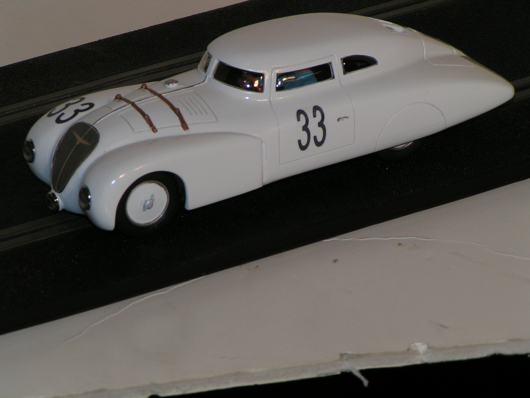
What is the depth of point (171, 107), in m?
0.889
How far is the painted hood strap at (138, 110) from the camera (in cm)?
88.7
